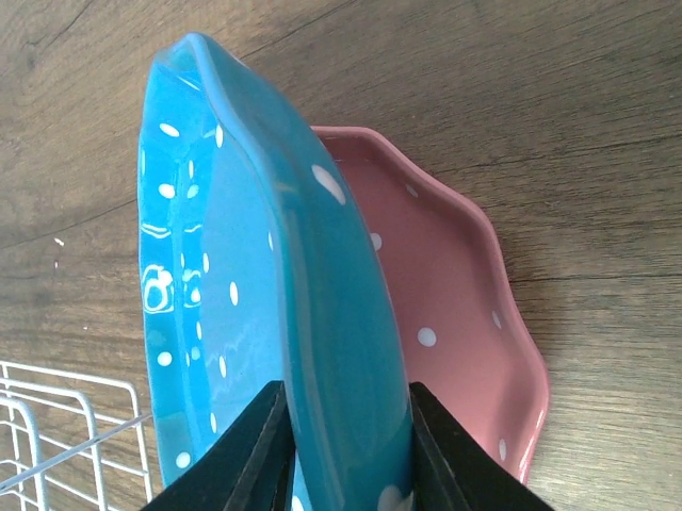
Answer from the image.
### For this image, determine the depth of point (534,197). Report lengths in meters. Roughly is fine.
0.14 m

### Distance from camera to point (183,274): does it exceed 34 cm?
no

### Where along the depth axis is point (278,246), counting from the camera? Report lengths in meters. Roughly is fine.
0.07 m

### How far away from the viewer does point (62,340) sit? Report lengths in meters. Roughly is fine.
0.34 m

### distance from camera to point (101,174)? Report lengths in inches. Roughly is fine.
11 in

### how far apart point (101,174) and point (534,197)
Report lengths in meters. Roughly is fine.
0.27 m

